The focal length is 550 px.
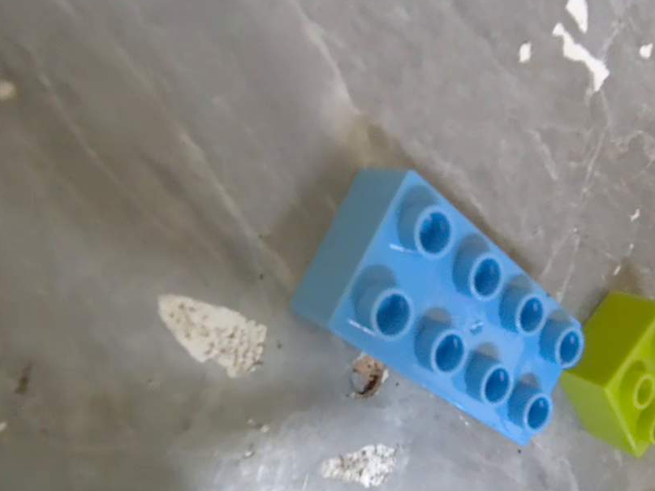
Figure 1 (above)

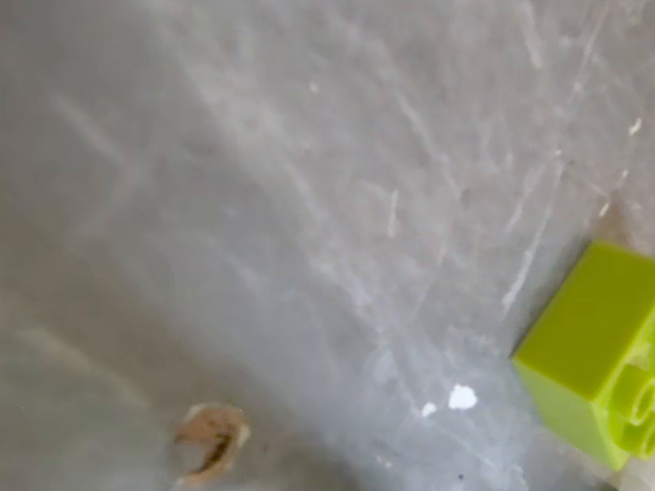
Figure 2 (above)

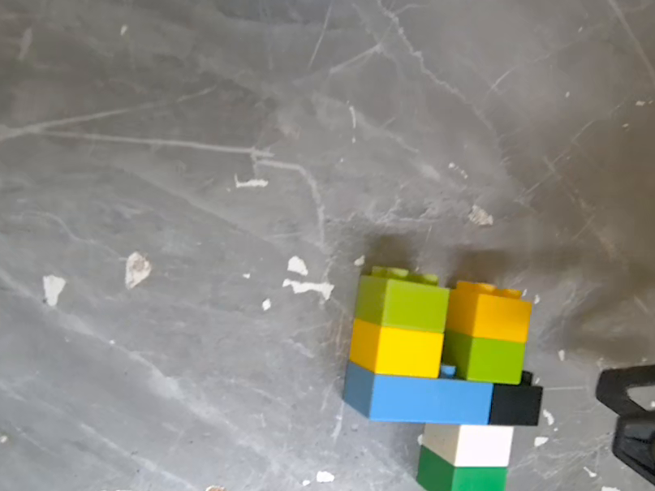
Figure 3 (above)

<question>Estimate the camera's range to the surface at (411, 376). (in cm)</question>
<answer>It's about 23.0 cm away.</answer>
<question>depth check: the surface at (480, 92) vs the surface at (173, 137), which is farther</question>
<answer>The surface at (480, 92), I'd say.</answer>
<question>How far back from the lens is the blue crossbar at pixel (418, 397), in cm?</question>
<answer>23.2 cm.</answer>
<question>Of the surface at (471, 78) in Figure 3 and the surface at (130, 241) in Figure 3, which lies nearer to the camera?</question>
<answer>The surface at (130, 241) in Figure 3, I think.</answer>
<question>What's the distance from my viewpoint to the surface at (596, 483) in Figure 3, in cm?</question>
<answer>That's 31.2 cm.</answer>
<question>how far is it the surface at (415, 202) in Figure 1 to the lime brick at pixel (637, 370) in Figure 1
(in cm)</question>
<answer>~8.6 cm</answer>
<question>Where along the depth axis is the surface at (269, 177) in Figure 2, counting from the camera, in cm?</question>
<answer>6.3 cm from the camera.</answer>
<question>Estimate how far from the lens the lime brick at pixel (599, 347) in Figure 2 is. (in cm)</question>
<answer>The depth is 9.6 cm.</answer>
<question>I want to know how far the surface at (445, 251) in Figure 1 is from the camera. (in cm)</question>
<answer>It's roughly 9.9 cm from the lens.</answer>
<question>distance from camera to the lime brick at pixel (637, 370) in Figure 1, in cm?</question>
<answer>13.7 cm.</answer>
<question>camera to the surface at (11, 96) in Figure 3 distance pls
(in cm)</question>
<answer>The surface at (11, 96) in Figure 3 sits about 21.3 cm away.</answer>
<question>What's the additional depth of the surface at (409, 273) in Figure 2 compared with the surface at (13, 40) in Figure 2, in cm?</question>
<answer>About 3.3 cm.</answer>
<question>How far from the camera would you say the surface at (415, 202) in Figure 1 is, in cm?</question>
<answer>Looks like 10.1 cm.</answer>
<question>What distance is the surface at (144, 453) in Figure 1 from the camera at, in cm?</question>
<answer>Estimated at 10.2 cm.</answer>
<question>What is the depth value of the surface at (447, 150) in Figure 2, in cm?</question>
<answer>Looks like 7.9 cm.</answer>
